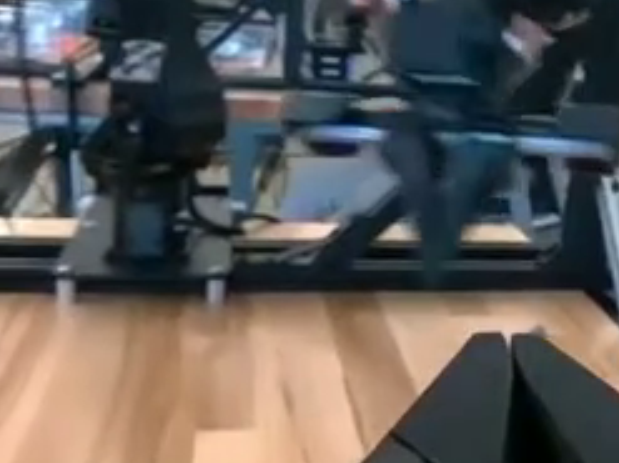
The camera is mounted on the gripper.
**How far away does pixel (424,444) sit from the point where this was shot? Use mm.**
About 71 millimetres.

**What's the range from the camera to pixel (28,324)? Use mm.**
About 593 millimetres.

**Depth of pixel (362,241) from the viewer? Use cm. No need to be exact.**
About 67 centimetres.

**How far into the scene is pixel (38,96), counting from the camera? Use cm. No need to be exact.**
About 161 centimetres.

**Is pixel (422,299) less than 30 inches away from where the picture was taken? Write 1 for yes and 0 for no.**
1

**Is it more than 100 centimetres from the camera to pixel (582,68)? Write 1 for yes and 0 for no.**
0

